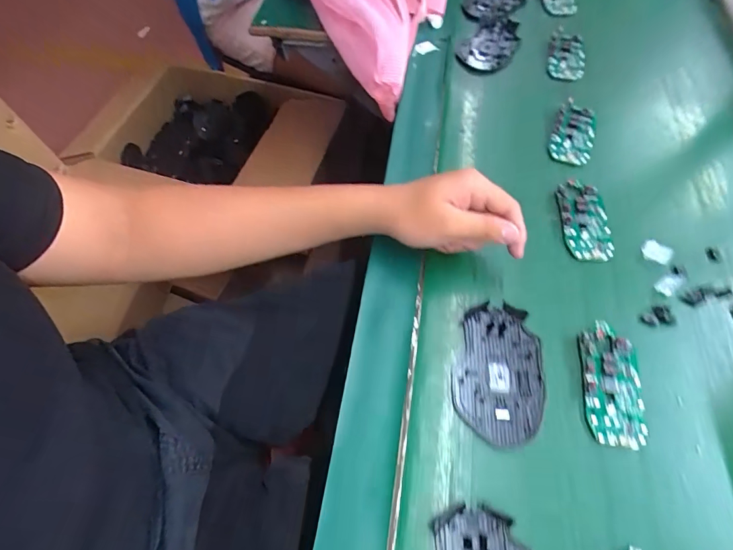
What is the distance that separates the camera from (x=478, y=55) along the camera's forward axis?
0.523 metres

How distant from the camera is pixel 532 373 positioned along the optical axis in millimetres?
323

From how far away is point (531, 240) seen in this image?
17.20 inches

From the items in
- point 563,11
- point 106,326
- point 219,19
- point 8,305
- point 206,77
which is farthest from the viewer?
point 206,77

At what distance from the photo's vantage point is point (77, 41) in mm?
1030

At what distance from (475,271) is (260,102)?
875 millimetres

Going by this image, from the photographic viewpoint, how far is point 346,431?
0.336 m

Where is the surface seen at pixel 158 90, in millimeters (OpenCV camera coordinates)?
(-570, -506, 1049)

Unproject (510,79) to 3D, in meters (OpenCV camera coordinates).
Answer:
(0.197, -0.268, 0.524)

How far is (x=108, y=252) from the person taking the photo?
324 millimetres

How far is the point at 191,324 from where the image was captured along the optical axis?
0.446 metres

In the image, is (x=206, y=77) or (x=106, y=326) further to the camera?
(x=206, y=77)

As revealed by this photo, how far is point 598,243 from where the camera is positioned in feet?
1.246

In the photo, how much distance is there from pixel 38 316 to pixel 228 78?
3.088ft

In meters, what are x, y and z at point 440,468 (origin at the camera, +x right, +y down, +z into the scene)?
(0.057, 0.148, 0.294)

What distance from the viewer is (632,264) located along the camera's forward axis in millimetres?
382

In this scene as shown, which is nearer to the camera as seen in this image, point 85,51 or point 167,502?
point 167,502

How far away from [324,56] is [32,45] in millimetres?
1028

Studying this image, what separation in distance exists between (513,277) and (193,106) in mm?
1008

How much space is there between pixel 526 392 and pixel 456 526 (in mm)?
115

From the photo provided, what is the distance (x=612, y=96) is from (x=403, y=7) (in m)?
1.126

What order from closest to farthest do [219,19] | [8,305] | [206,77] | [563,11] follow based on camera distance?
[8,305] → [563,11] → [219,19] → [206,77]
